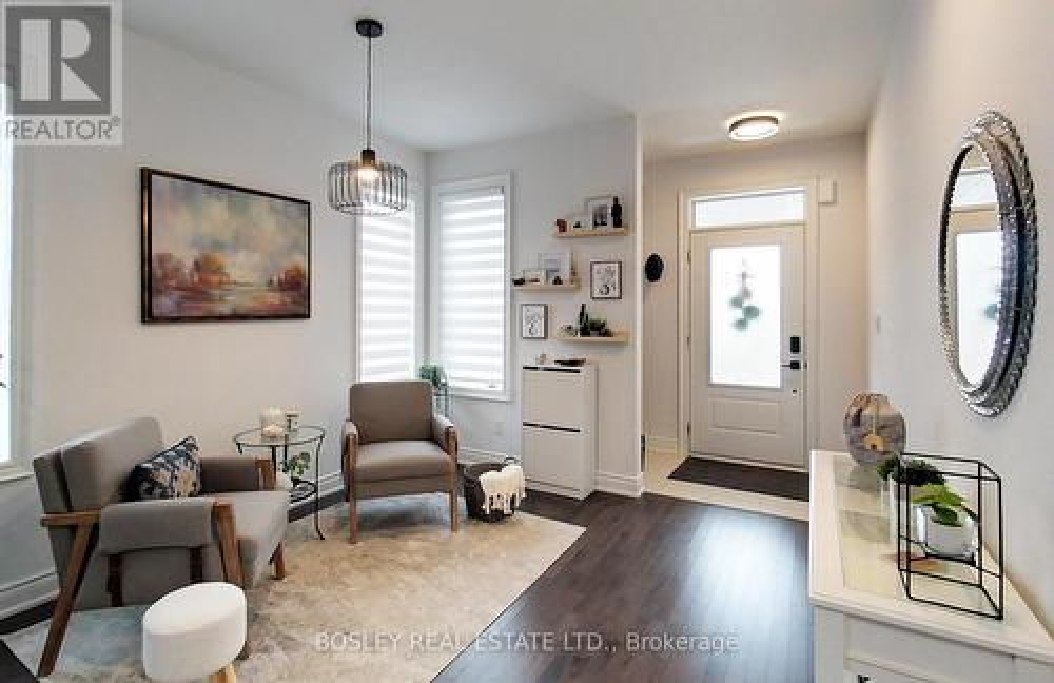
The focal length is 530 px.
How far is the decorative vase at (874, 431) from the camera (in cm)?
185.9
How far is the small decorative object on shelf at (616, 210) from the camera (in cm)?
390.7
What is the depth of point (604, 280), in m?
4.068
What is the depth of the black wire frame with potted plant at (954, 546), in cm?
126.4
